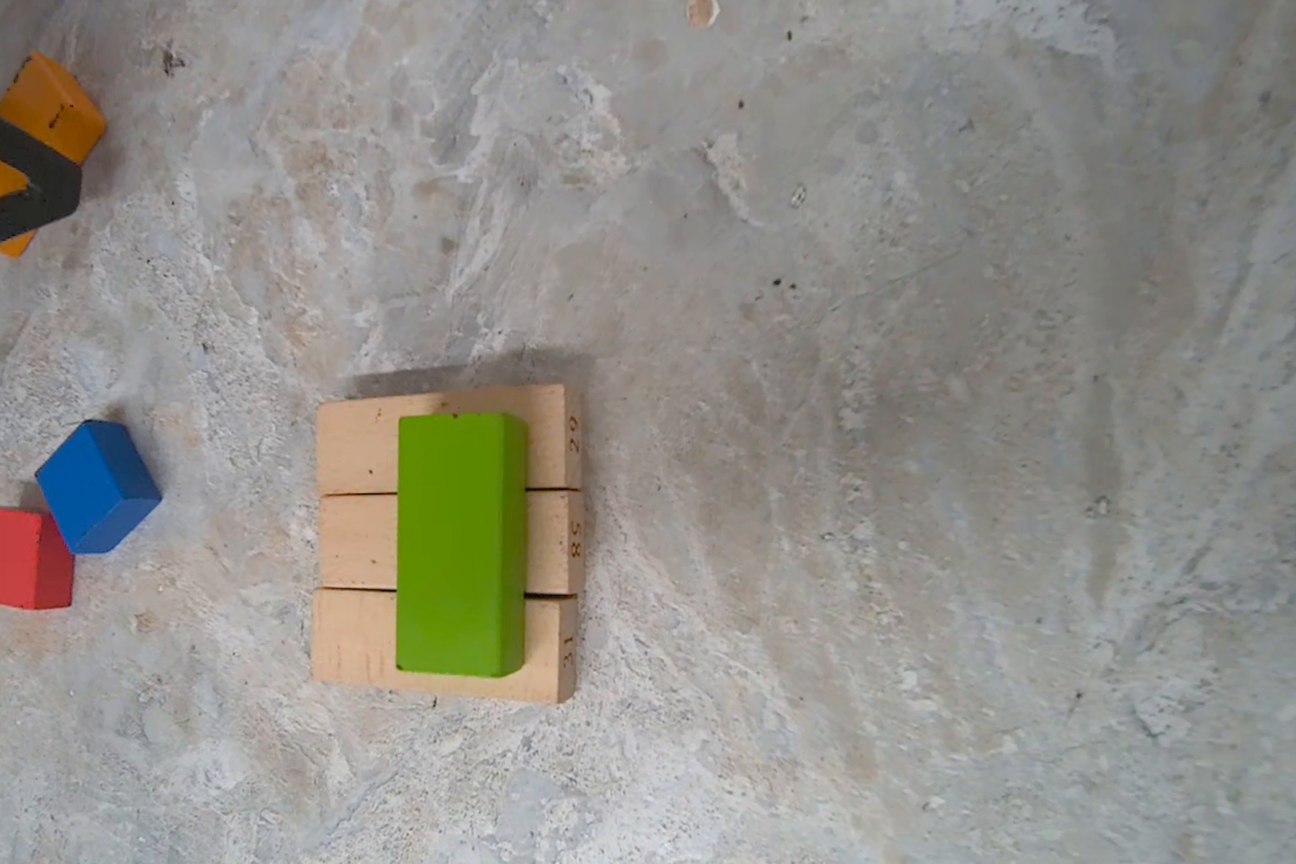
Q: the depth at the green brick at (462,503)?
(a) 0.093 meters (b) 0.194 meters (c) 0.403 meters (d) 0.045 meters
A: b
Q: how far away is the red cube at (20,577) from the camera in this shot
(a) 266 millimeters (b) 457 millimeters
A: a
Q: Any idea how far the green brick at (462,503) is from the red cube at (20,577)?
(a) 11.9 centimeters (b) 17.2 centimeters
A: b
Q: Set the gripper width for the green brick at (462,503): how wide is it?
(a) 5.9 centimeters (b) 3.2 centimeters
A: b
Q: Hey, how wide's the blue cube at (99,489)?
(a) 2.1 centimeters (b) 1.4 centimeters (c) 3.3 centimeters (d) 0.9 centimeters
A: c
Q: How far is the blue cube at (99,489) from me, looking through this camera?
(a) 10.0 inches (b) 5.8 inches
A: a
